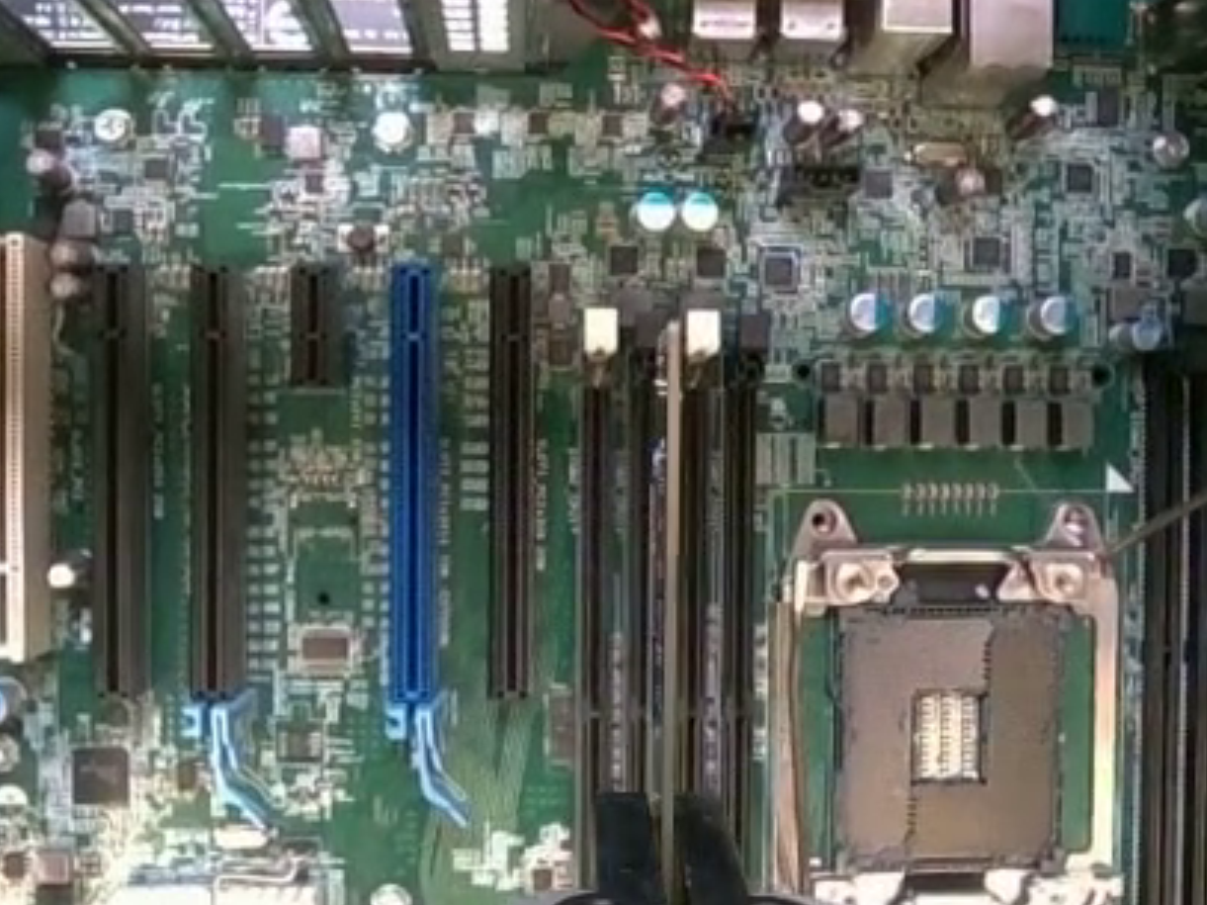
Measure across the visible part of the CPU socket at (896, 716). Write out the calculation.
True size ≈ 7.7 cm
Edges: (772, 716), (1116, 716)
Size in pixels = 1116 - 772 = 344 px
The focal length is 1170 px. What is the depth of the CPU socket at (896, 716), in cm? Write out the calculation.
Distance = focal length * true size / size in pixels = 1170 * 7.7 / 344 = 26.2 cm
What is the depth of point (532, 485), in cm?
24.8
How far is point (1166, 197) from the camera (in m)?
0.26
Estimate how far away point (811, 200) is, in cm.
25.2
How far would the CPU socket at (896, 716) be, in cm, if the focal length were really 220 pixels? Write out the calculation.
Distance = focal length * true size / size in pixels = 220 * 7.7 / 344 = 4.9 cm
